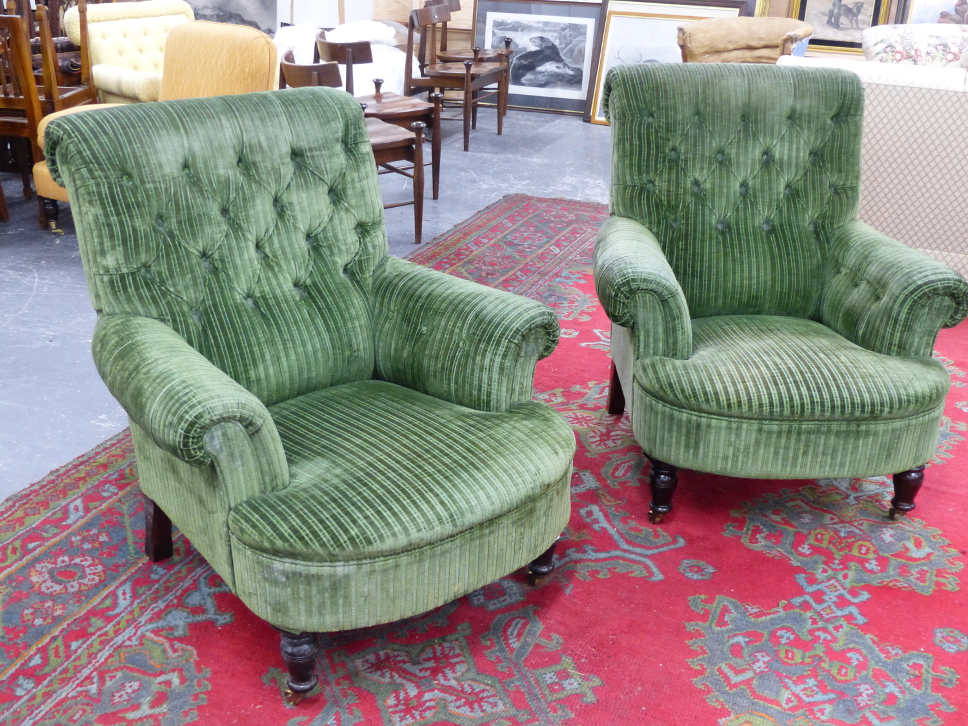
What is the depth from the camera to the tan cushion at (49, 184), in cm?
401.2
